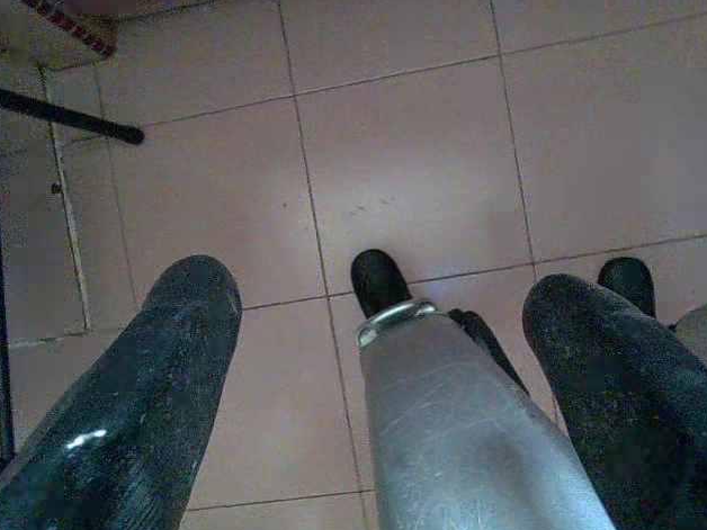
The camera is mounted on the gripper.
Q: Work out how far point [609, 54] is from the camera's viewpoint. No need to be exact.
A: Point [609, 54] sits about 60 cm away.
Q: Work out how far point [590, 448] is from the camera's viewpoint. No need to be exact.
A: Point [590, 448] sits about 8 cm away.
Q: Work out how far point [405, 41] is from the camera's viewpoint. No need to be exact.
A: Point [405, 41] sits about 63 cm away.
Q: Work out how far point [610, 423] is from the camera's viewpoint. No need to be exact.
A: Point [610, 423] sits about 7 cm away.
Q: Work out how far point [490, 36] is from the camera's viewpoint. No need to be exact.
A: Point [490, 36] sits about 61 cm away.
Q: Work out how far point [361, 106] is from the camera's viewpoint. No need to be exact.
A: Point [361, 106] sits about 64 cm away.
